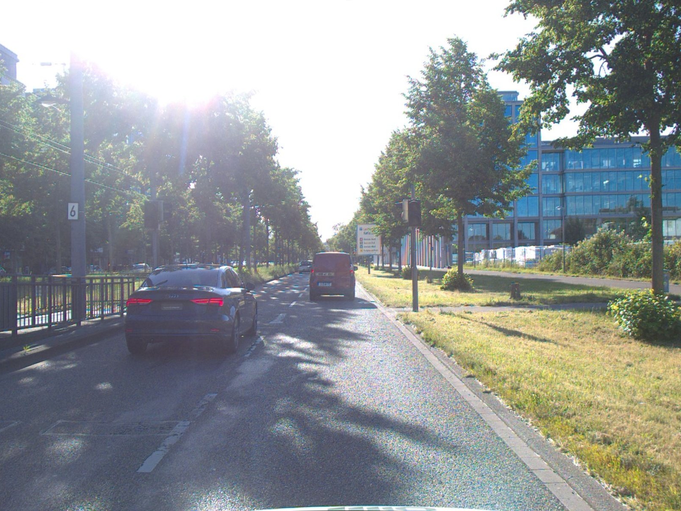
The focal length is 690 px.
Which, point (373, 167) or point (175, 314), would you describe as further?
point (373, 167)

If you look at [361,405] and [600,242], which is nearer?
[361,405]

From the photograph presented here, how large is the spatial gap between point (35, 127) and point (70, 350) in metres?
26.3

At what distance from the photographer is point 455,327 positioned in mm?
14258

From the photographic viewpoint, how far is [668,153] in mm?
14438

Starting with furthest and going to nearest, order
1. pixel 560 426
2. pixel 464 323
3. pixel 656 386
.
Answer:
pixel 464 323
pixel 656 386
pixel 560 426

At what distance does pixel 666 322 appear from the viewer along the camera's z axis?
1254 cm

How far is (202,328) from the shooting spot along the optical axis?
388 inches

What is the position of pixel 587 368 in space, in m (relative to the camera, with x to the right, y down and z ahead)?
(3.37, 1.47, 9.35)

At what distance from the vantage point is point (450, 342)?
38.0ft

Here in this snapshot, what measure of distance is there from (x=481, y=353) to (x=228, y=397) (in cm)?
417

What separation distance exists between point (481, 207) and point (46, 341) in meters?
22.9

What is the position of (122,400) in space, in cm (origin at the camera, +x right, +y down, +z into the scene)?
(-243, 154, 771)

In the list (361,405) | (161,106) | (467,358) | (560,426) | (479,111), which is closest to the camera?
(560,426)

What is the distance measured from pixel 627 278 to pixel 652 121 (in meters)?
26.7

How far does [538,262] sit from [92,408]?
5716cm

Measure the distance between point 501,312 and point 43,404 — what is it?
554 inches

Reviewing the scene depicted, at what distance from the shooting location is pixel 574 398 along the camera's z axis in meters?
7.05

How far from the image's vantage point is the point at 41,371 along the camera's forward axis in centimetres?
981

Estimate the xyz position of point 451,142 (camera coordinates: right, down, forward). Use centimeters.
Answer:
(531, -512, 3267)

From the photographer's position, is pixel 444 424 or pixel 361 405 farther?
pixel 361 405

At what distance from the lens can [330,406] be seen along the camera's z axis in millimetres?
7405

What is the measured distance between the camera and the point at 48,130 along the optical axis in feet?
137
